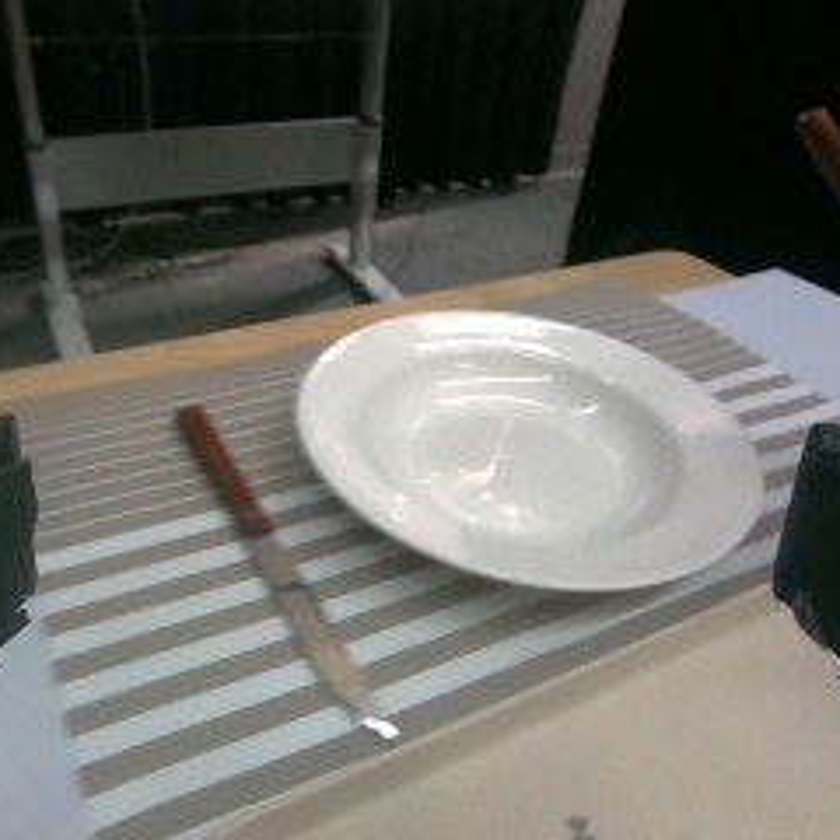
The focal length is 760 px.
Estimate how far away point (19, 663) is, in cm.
27.5
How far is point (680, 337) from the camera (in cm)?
50.7
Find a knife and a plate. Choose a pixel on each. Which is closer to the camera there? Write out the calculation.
Knife: pixel (271, 565), depth ≈ 31.4 cm
Plate: pixel (526, 442), depth ≈ 38.9 cm
Compare the depths: 31.4 < 38.9
Answer: knife
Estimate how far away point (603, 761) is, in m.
0.25
